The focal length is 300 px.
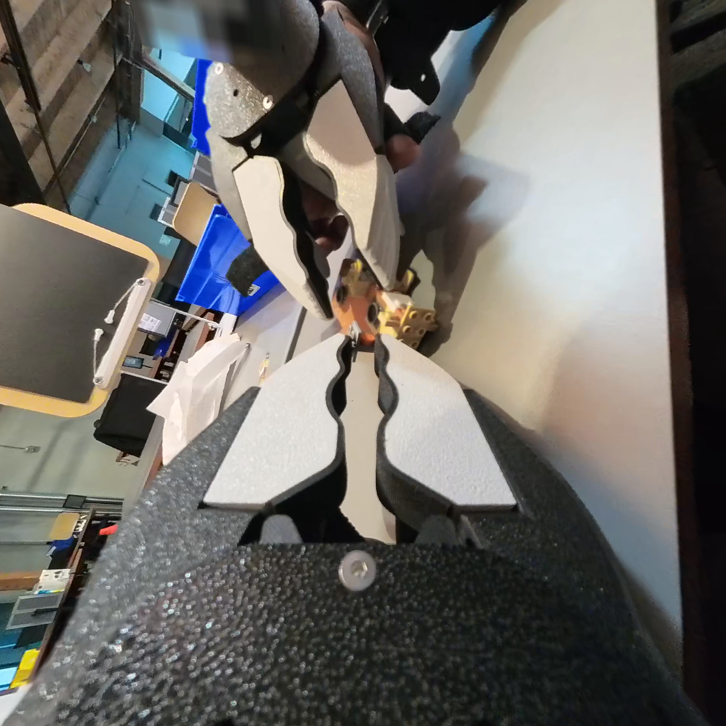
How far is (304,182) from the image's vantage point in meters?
0.187

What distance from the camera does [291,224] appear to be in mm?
151

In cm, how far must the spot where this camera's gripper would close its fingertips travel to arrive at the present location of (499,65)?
20.2

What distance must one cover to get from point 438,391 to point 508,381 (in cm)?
4.3

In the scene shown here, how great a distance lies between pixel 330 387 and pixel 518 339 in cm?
7.9

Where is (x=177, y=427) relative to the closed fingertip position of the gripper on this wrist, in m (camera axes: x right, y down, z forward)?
(-0.267, 0.103, 0.298)

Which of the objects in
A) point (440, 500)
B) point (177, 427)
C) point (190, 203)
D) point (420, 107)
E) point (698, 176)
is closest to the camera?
point (440, 500)

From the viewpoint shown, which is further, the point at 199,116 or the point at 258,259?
the point at 199,116

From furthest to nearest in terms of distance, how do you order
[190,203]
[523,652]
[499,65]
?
[190,203] > [499,65] > [523,652]

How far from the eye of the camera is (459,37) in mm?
243

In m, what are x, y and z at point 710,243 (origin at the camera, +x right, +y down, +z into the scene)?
(0.102, -0.035, 0.089)

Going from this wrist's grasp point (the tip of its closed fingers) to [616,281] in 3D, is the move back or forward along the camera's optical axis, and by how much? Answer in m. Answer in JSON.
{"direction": "back", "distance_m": 0.041}

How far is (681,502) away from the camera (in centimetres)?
7.5

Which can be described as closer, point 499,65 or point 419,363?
point 419,363

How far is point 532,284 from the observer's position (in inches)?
4.95

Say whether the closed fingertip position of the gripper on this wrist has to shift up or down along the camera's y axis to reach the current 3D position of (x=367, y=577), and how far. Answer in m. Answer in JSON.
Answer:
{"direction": "down", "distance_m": 0.045}

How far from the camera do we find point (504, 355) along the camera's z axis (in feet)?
0.411

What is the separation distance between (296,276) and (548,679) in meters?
0.149

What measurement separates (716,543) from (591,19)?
221 millimetres

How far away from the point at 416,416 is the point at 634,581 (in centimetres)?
6.7

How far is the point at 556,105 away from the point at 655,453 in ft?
0.532

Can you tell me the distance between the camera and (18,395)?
50.7 cm

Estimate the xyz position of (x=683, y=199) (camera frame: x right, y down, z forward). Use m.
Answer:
(0.103, -0.052, 0.097)

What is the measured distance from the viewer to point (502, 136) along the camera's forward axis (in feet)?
0.553

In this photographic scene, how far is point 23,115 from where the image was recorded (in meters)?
4.031

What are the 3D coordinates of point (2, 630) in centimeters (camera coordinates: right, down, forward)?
(-473.1, 351.9, 400.1)

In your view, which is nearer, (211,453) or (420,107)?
(211,453)
